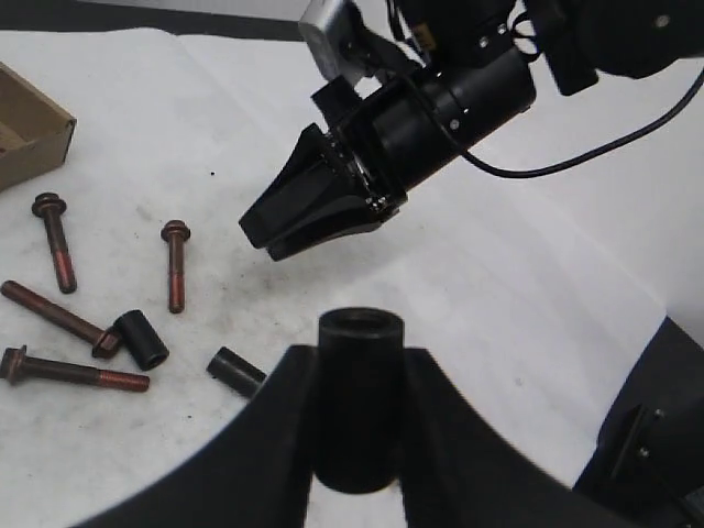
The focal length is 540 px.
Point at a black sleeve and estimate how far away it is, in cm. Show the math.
Pixel: (360, 418)
Edge pixels: (357, 494), (364, 308)
Apparent size = √((364 − 357)² + (494 − 308)²) = 186 px
Actual size ≈ 3.6 cm
Depth = focal length × actual size ÷ apparent size = 540 × 3.6 ÷ 186 = 10.5 cm
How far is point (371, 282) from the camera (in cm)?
46.4
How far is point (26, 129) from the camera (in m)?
0.387
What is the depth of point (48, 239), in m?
0.340
